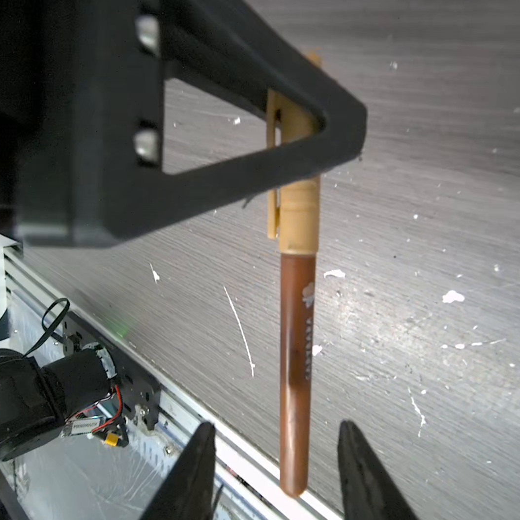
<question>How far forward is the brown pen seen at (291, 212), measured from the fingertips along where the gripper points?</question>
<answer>Roughly 3.0 centimetres.</answer>
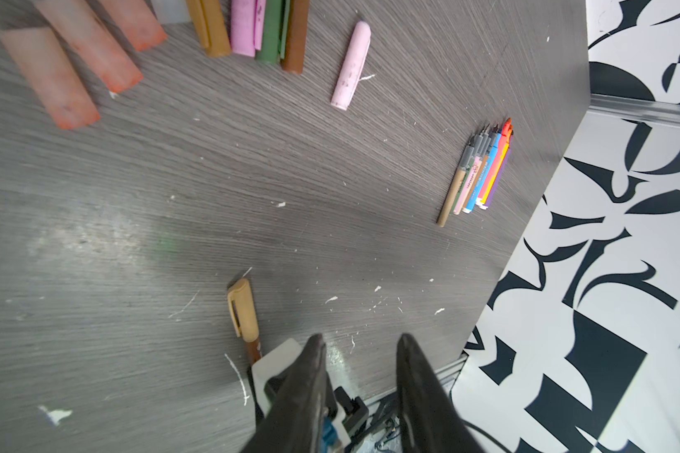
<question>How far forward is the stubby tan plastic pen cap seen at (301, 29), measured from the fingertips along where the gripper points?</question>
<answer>Roughly 13.3 centimetres.</answer>
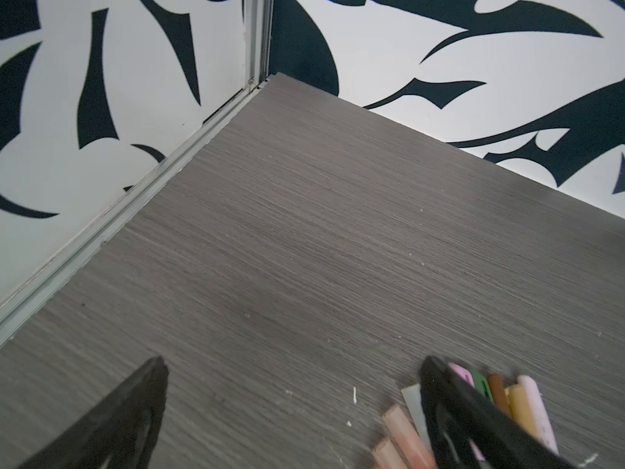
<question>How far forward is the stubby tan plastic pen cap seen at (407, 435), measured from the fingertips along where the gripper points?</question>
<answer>Roughly 3.8 centimetres.</answer>
